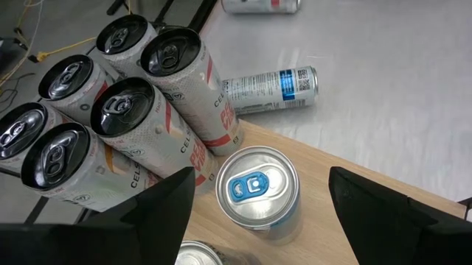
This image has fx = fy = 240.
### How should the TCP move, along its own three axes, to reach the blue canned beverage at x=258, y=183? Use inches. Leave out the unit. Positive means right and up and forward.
(0.1, -0.9, 1.2)

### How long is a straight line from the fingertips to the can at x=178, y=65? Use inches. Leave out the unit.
4.8

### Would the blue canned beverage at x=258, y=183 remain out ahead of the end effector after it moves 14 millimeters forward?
Yes

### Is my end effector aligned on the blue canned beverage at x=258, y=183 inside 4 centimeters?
Yes

